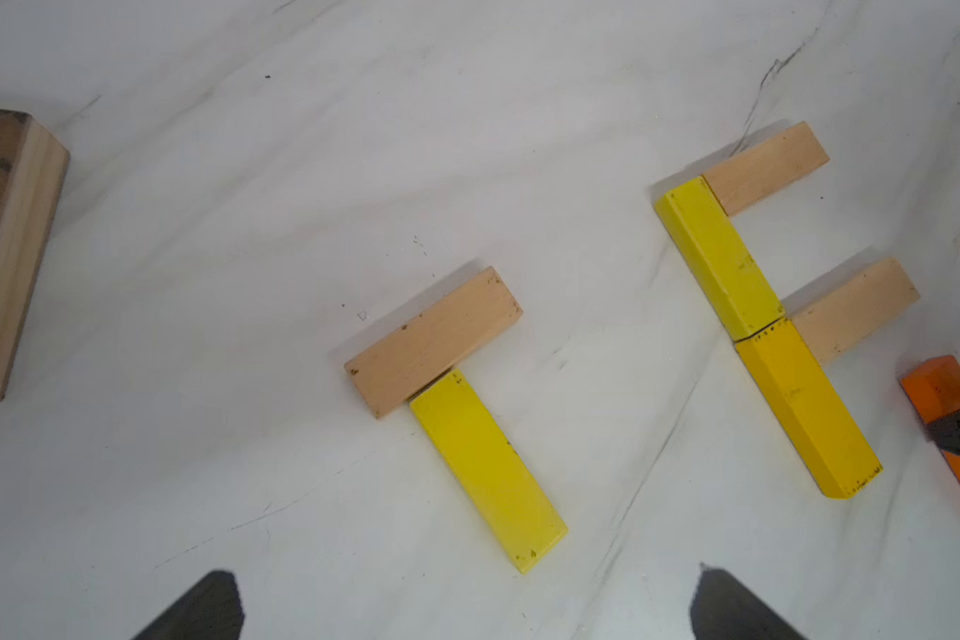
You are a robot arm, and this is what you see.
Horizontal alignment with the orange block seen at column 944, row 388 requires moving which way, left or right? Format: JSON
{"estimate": "right"}

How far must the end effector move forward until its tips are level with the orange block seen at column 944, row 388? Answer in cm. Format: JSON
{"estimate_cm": 16.5}

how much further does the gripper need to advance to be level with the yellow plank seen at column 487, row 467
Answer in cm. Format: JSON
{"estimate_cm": 10.9}

